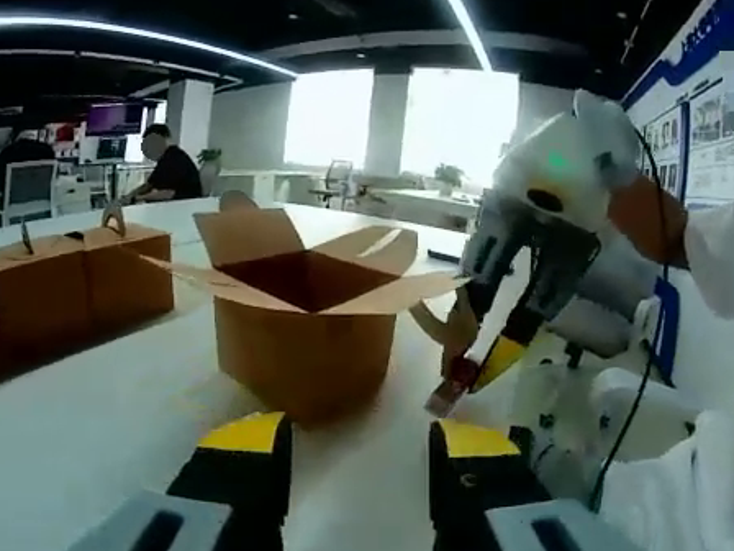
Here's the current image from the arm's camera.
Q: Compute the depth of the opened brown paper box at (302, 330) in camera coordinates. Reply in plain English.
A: The range from the camera to the opened brown paper box at (302, 330) is 18.8 cm.
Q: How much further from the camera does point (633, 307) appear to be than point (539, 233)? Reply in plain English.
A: Along the depth axis, point (633, 307) lies beyond point (539, 233) by 87.6 cm.
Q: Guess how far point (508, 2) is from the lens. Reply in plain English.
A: Point (508, 2) appears at a camera distance of 228.4 cm.
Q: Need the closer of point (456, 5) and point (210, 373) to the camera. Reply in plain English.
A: Looking at point (456, 5) and point (210, 373), what sits nearer the lens is point (210, 373).
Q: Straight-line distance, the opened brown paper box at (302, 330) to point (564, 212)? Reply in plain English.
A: The Euclidean distance from the opened brown paper box at (302, 330) to point (564, 212) measures 16.4 cm.
